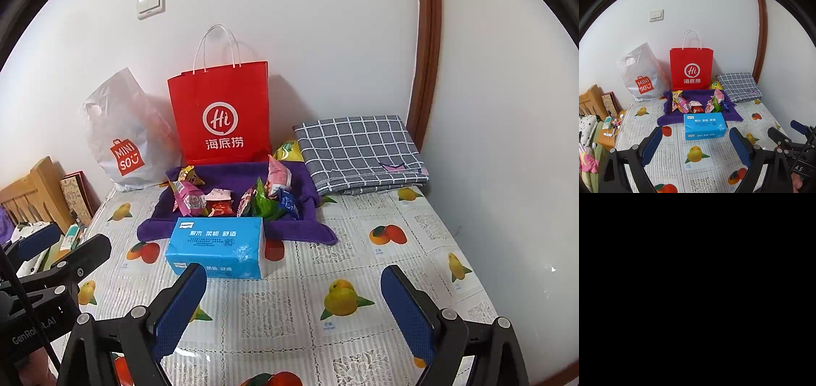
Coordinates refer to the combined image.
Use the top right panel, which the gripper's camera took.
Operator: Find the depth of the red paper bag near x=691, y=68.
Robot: ~0.457 m.
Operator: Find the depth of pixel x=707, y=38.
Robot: ~0.450 m.
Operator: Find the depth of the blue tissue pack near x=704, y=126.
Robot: ~0.309 m.
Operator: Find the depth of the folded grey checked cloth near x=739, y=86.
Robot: ~0.583 m.
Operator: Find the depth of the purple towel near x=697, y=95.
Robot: ~0.542 m.
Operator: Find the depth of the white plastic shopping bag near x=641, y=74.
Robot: ~0.377 m.
